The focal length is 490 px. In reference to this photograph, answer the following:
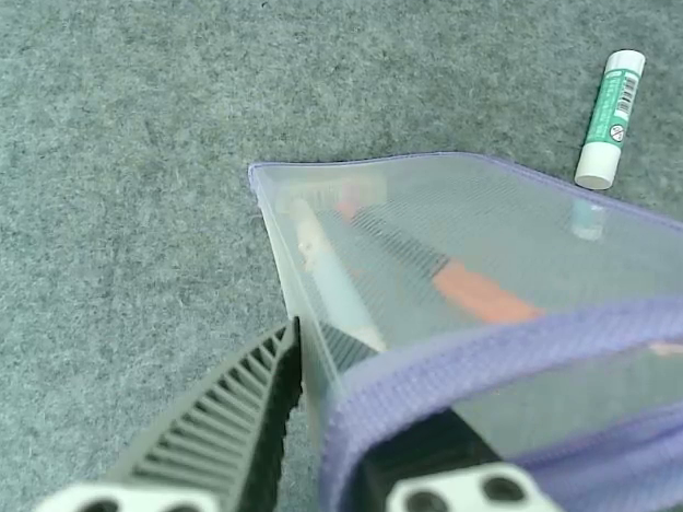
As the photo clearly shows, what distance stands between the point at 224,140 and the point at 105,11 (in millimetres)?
100

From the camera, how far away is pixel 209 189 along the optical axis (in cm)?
27.4

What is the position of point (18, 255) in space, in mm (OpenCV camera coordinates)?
(-170, 0, 260)

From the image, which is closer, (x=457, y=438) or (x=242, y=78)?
(x=457, y=438)

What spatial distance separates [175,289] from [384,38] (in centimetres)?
18.9

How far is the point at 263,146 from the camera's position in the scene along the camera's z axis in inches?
11.03

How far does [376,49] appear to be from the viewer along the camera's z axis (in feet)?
0.96

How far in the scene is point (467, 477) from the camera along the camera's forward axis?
77 mm

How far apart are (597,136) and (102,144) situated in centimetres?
28.1

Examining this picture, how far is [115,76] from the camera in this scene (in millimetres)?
276

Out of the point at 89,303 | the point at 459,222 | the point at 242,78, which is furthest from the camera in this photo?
the point at 242,78

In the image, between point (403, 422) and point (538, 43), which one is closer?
point (403, 422)

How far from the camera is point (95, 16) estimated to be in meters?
0.28

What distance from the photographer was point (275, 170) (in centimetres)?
27.6

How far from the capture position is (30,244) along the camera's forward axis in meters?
0.26

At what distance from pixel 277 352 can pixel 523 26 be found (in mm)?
280

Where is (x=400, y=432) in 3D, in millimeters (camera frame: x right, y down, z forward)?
(11, 32, 89)
